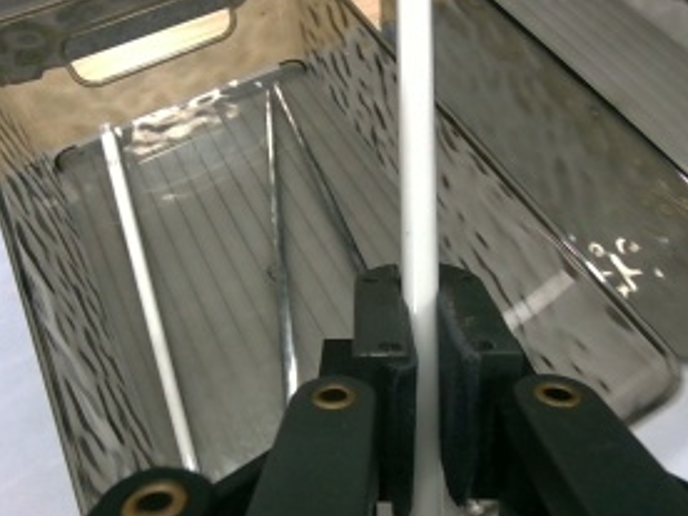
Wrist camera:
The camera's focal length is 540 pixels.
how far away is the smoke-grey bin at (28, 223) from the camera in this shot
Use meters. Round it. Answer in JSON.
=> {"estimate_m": 0.20}
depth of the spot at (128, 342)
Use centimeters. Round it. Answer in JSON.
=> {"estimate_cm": 24}
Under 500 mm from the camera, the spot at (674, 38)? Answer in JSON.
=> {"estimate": true}
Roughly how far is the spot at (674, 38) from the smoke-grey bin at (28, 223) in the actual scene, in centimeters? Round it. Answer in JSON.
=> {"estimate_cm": 35}
